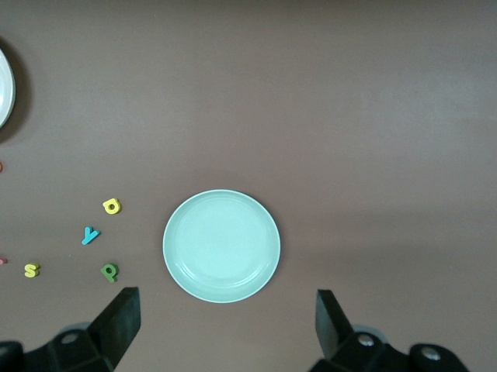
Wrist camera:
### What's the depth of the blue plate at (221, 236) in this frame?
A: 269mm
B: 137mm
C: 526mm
C

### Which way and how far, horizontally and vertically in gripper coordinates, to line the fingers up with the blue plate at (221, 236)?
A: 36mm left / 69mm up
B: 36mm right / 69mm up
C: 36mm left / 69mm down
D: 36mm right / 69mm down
C

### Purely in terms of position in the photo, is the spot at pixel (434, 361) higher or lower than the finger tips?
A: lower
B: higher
A

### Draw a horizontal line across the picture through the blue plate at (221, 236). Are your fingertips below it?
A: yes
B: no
A

